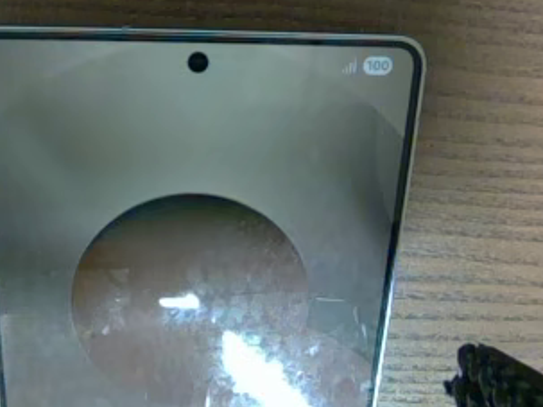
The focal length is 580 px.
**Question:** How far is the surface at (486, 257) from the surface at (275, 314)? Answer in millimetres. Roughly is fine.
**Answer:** 47

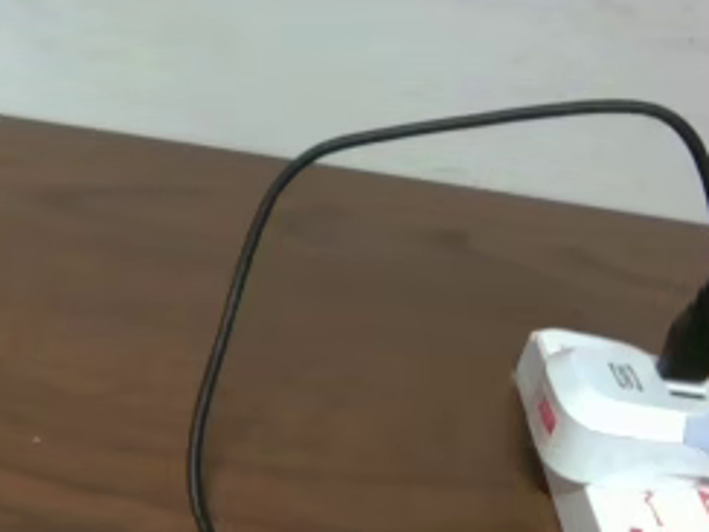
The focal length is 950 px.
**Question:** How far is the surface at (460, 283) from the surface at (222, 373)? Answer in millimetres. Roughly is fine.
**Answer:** 160

